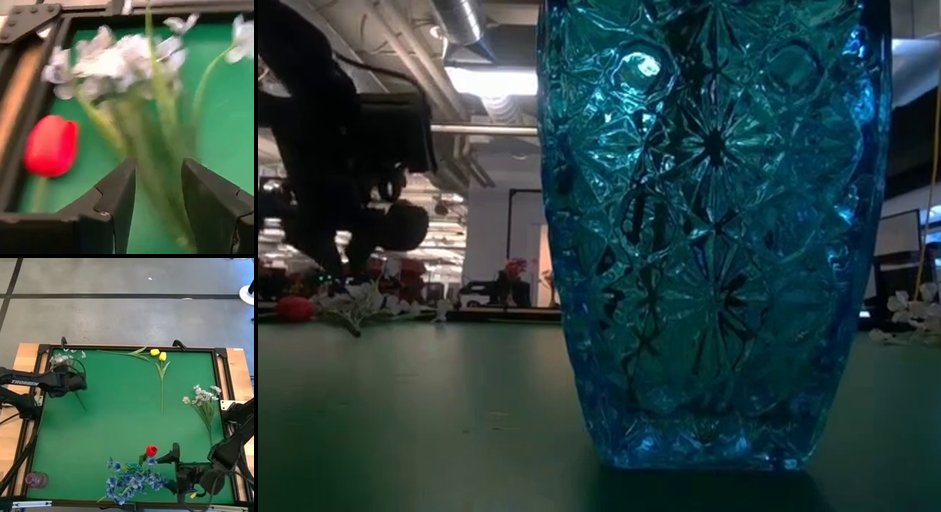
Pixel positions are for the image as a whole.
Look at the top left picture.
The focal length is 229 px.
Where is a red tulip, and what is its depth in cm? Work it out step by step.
Position in the image: (50, 144)
Edges: (24, 162), (72, 165)
Size in pixels = √((72 - 24)² + (165 - 162)²) = 48 px
True size ≈ 3.6 cm
Depth = focal length × true size / size in pixels = 229 × 3.6 / 48 = 17.2 cm
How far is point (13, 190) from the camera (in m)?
0.168
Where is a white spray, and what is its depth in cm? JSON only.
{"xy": [113, 67], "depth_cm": 19.7}
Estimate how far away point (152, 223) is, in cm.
15.6
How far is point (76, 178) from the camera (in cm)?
17.9
